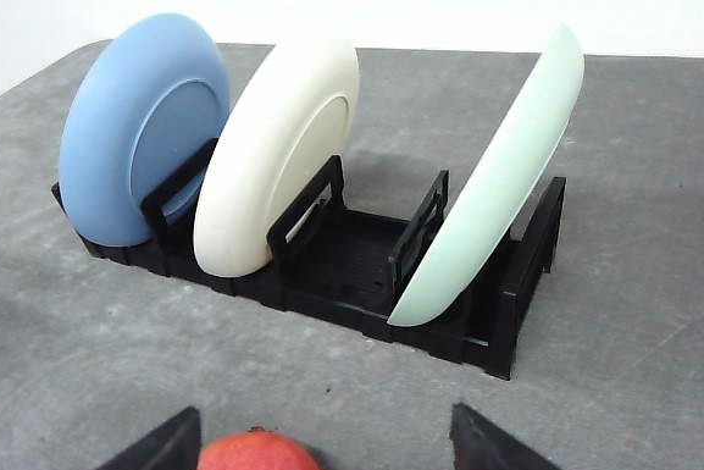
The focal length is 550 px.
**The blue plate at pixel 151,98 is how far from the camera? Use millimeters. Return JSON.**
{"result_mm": 394}

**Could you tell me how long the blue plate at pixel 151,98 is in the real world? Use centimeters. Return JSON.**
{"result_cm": 17.7}

